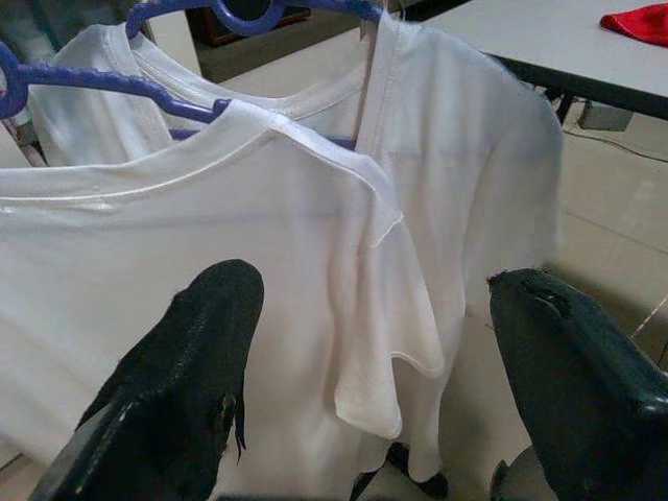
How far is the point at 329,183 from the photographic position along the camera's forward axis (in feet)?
0.78

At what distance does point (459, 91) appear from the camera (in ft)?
0.91

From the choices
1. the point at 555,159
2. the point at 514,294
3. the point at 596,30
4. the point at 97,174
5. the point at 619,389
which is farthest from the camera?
the point at 596,30

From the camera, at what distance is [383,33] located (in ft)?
0.81

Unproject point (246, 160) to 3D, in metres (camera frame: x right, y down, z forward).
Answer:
(-0.048, -0.048, 0.226)

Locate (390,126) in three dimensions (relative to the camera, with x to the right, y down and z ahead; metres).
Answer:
(0.035, -0.082, 0.284)

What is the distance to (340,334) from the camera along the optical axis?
0.34 meters

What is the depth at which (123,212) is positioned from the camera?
23.3 centimetres

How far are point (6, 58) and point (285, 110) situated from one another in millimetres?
145

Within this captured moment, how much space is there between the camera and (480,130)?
0.30 m

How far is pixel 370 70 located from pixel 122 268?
194 millimetres

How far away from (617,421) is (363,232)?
20.8cm

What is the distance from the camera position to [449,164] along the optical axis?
1.024ft

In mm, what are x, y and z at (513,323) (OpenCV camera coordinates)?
(36, 15, 87)

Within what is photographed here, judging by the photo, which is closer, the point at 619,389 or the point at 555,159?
the point at 619,389

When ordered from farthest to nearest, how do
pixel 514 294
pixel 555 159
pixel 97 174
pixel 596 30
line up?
pixel 596 30
pixel 555 159
pixel 97 174
pixel 514 294

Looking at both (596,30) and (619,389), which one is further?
(596,30)

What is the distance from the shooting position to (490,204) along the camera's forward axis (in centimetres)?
34.1

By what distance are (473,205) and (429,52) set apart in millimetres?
131

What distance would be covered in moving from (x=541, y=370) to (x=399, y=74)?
228 mm

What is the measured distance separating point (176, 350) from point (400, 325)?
11.69 inches

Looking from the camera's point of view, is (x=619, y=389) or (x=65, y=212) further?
(x=65, y=212)

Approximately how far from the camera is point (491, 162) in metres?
0.32
